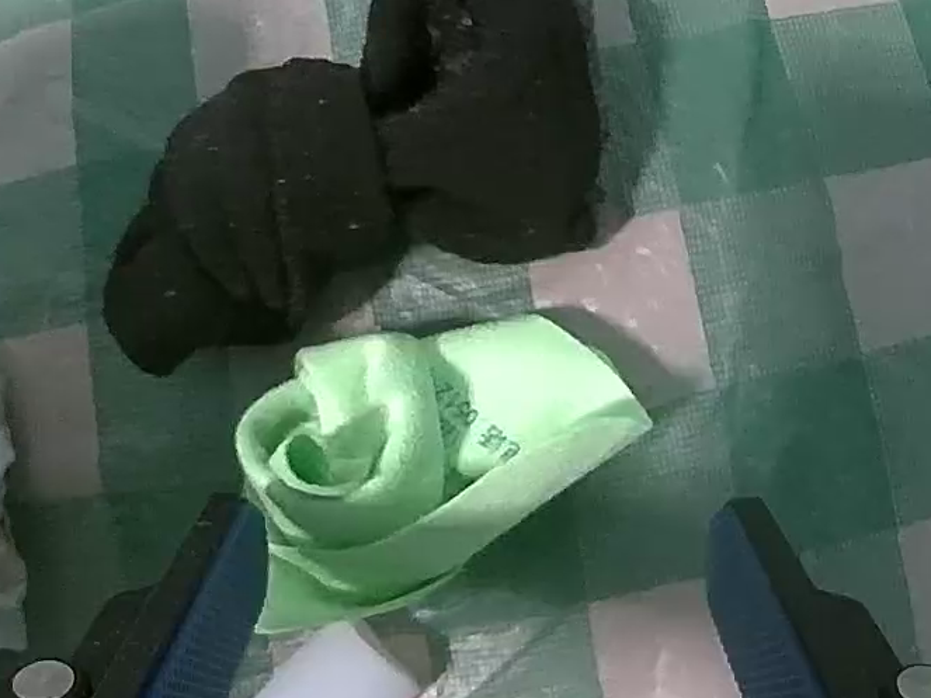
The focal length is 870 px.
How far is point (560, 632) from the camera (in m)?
0.150
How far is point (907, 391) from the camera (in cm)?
15.2
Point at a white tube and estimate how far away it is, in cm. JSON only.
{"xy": [337, 690], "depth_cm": 14.1}
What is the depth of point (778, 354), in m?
0.156
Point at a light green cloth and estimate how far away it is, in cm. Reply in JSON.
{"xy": [399, 450], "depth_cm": 13.1}
